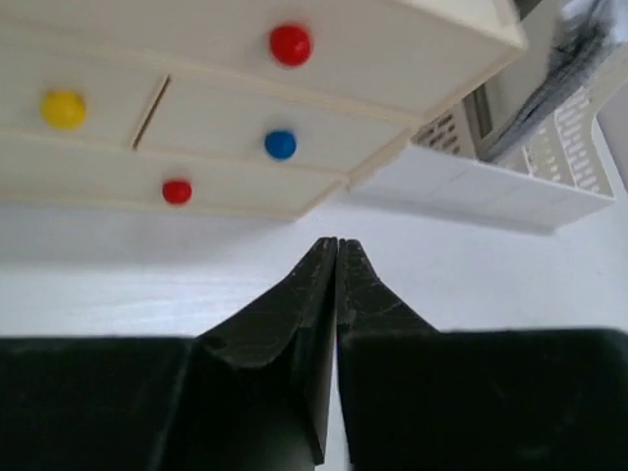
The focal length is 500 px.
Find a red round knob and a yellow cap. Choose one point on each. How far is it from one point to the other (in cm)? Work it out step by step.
Red round knob: at (292, 45), depth ≈ 21.3 cm
Yellow cap: at (63, 109), depth ≈ 22.7 cm
Offset across the image ≈ 10.9 cm
Depth offset = 22.7 - 21.3 = 1.4 cm
Total distance = √(offset across the image² + depth offset²) = √(10.9² + 1.4²) = 11.0 cm
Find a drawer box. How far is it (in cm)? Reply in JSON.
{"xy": [12, 167], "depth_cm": 27.8}
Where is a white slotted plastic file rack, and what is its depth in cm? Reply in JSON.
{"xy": [549, 167], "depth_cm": 65.9}
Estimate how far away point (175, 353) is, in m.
0.033
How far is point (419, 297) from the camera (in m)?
0.471
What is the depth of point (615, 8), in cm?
34.8
